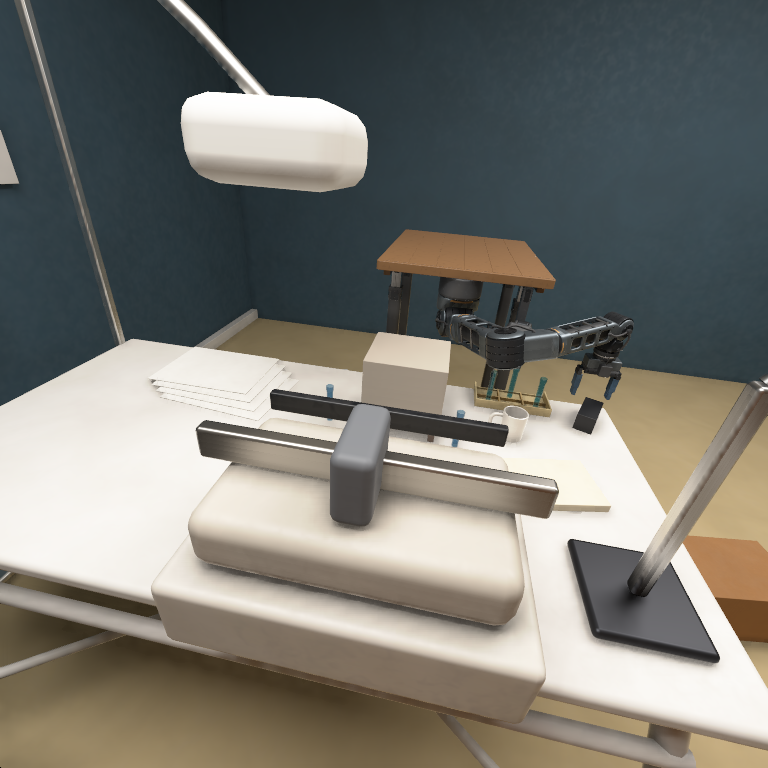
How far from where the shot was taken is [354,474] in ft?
1.581

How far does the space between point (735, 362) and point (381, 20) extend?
12.466 ft

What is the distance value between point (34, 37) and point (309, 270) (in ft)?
8.295

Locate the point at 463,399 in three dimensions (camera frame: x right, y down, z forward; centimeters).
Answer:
(26.8, 5.2, 131.9)

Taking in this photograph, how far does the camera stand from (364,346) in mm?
3476

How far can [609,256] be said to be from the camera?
10.109 ft

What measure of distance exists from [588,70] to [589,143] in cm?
42.4

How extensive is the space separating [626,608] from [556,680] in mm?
194

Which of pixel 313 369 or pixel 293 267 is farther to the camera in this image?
pixel 293 267

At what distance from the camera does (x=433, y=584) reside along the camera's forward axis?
49.6 centimetres

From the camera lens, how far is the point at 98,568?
0.711 m

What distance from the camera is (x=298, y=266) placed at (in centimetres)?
356.8

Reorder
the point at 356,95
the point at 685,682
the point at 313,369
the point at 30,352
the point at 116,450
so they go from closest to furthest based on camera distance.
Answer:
1. the point at 685,682
2. the point at 116,450
3. the point at 313,369
4. the point at 30,352
5. the point at 356,95

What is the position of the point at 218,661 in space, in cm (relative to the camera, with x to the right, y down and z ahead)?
(-53.4, 89.6, 126.4)

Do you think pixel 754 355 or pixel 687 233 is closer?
pixel 687 233

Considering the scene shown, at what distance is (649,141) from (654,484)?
2.317 m

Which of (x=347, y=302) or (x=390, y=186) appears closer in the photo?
(x=390, y=186)

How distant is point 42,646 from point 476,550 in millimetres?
1569

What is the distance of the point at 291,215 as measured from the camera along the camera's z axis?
3.363 meters

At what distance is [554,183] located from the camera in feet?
9.563

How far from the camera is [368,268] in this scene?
11.362 ft

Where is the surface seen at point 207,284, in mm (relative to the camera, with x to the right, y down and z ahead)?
(-1392, -785, 3087)

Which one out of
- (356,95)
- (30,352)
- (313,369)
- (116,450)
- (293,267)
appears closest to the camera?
(116,450)
